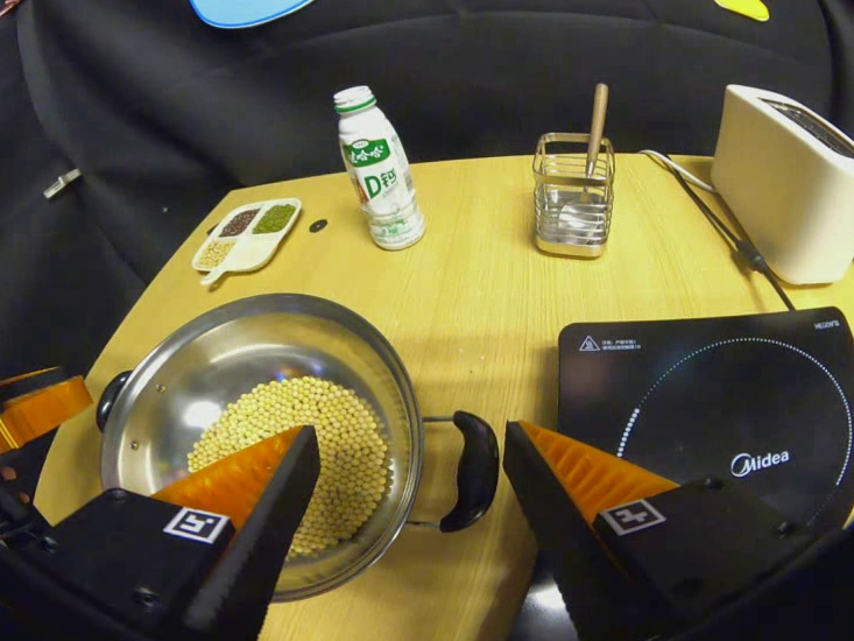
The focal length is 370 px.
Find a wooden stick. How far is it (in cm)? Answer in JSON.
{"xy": [599, 117], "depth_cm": 32.9}
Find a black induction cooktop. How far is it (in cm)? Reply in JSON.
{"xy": [707, 391], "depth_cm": 16.8}
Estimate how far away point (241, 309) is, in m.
0.30
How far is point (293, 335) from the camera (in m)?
0.30
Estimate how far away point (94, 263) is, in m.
0.67
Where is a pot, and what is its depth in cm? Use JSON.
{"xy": [217, 365], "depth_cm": 30.1}
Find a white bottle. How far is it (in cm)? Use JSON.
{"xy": [379, 169], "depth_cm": 36.0}
